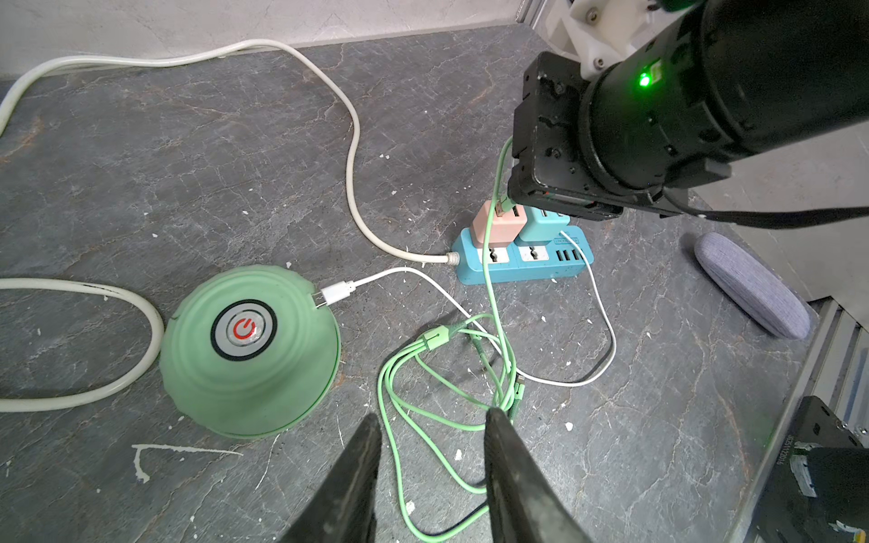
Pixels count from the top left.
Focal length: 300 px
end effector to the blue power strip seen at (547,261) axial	9.2 inches
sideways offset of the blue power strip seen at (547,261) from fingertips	4.9 inches to the right
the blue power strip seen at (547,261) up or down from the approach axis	down
